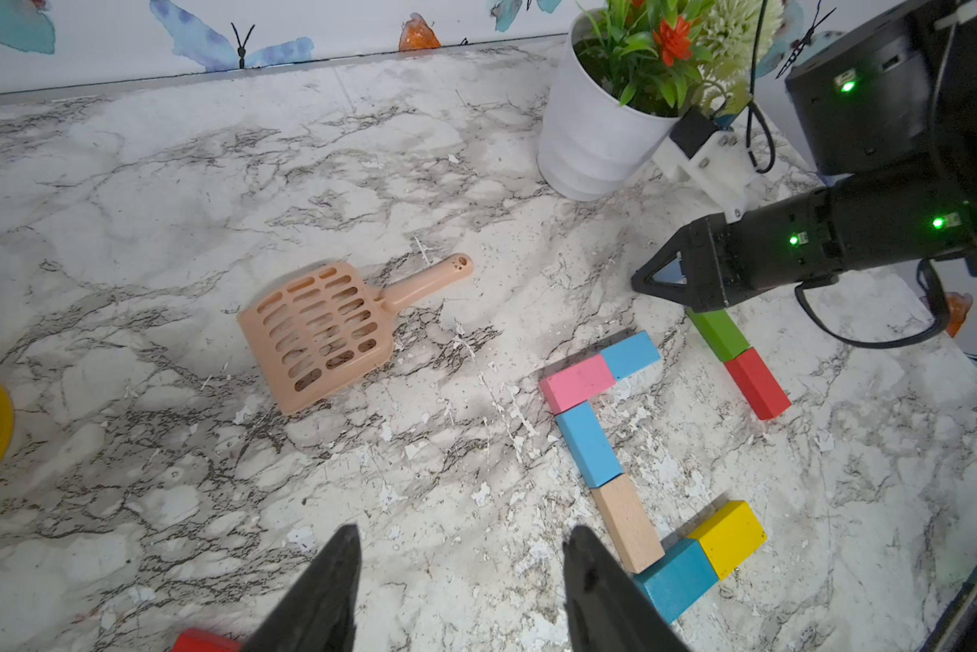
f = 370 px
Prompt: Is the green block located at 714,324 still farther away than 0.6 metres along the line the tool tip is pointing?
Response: no

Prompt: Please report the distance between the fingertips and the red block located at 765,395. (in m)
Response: 0.384

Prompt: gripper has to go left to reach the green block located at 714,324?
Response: no

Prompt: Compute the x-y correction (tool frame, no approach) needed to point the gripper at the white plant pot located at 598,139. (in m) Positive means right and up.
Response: (+0.121, +0.085)

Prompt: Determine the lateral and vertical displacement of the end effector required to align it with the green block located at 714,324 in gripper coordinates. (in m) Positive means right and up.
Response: (+0.253, -0.070)

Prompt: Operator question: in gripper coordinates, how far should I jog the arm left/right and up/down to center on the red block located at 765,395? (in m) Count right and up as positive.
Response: (+0.290, -0.119)

